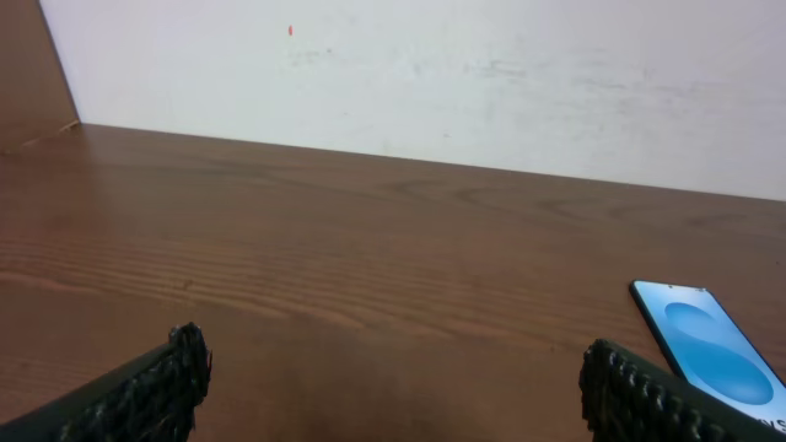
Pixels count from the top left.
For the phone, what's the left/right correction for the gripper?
right: 248mm

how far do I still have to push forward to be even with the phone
159mm

